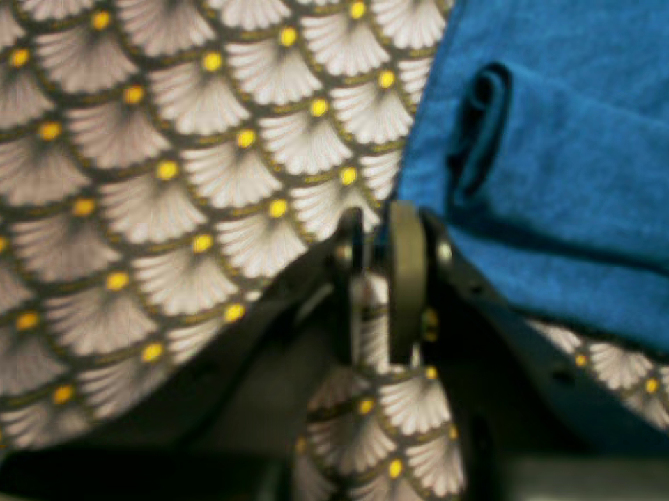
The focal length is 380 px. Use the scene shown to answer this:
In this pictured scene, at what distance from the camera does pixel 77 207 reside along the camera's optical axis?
13.5 cm

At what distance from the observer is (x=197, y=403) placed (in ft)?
0.192

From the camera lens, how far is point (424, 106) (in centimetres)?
14.3

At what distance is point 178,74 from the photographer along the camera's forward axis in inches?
5.42

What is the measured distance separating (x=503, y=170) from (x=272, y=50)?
0.093m

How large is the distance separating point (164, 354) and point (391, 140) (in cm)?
11.1

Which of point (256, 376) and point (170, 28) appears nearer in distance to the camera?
point (256, 376)

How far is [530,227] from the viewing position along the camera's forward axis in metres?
0.135

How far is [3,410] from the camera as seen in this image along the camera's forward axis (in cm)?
13.3

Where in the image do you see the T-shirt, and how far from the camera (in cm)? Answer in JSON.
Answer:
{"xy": [626, 175], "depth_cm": 13.9}

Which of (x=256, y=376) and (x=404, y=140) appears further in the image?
(x=404, y=140)

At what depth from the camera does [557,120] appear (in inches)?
5.14

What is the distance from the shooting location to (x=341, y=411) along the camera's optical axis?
0.141m

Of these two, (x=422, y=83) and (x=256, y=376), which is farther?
(x=422, y=83)

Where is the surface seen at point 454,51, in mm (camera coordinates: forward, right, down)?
(143, 47, -78)

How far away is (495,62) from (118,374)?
0.552ft

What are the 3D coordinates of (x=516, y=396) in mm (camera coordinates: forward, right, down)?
(60, 31, 25)

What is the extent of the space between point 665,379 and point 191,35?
0.234 metres
